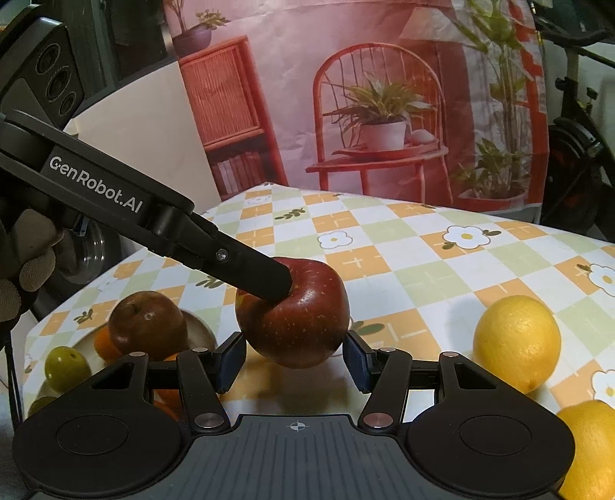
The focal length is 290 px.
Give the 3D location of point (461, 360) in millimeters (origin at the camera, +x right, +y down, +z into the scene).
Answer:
(55, 30, 80)

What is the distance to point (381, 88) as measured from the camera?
66.6 cm

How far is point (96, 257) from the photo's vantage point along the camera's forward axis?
1.012 metres

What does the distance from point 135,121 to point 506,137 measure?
1.410 metres

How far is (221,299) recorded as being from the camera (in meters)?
0.282

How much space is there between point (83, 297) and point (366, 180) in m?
0.779

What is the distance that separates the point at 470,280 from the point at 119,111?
1309mm

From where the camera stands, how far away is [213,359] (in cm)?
10.0

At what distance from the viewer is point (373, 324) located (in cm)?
21.0

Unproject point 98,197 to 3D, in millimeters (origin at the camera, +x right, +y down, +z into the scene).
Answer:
(-57, -21, 68)

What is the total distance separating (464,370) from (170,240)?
0.332ft

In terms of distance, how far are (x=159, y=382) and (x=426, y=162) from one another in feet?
2.985

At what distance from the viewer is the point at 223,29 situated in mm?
558

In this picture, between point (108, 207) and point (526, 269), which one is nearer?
point (108, 207)

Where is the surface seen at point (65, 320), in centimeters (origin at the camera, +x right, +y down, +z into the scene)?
(-33.7, 7.5, 31.8)

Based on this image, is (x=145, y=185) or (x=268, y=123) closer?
(x=145, y=185)

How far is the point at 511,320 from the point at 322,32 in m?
0.810

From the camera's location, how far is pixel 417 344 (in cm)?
18.2

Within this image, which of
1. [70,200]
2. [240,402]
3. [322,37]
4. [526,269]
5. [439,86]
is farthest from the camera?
[439,86]

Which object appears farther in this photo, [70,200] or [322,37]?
[322,37]

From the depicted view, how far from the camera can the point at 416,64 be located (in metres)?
0.617

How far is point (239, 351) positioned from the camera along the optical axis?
4.84 inches

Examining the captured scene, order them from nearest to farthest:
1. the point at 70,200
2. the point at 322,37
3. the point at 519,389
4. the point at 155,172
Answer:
the point at 70,200
the point at 519,389
the point at 322,37
the point at 155,172
